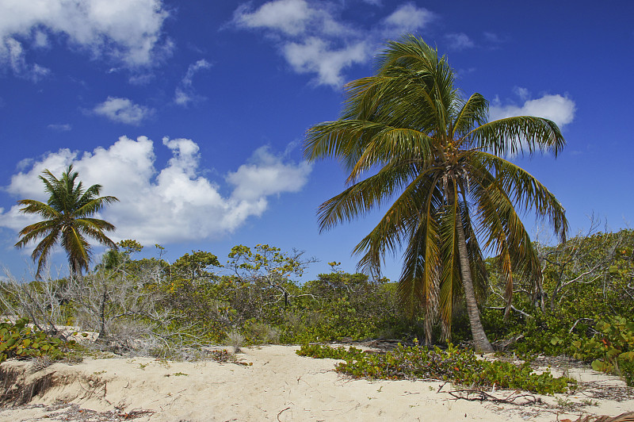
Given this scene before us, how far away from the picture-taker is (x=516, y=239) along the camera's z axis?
8.45 meters

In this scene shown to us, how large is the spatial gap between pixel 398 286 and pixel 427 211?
228 centimetres

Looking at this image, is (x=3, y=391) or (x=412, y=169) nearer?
(x=3, y=391)

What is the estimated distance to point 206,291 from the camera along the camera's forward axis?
1359 cm

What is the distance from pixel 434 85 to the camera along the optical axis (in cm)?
928

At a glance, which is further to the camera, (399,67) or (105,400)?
(399,67)

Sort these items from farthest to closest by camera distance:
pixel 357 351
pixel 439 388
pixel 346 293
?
pixel 346 293 > pixel 357 351 > pixel 439 388

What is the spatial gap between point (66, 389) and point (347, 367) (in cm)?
460

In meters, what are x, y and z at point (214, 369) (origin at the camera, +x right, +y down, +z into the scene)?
(-1.89, 2.91, 7.50)

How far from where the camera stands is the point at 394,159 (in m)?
8.61

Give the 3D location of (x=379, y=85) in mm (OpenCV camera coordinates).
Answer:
(1422, -2871, 9320)

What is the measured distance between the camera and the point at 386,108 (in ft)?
31.8

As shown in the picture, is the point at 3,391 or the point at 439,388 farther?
the point at 3,391

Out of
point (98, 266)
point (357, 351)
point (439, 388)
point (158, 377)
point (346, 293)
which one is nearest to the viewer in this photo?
point (439, 388)

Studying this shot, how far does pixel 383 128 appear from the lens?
9320 mm

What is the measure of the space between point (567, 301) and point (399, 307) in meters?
3.96

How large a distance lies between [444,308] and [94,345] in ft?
24.1

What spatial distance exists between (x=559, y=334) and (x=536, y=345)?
1.61 ft

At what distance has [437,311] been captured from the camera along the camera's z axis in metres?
8.64

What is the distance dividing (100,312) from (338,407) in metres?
6.09

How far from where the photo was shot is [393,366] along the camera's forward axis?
6598 mm

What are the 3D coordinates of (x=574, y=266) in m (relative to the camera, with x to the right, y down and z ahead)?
(6.69, 1.43, 10.57)

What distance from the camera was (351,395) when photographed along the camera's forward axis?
5.73 meters
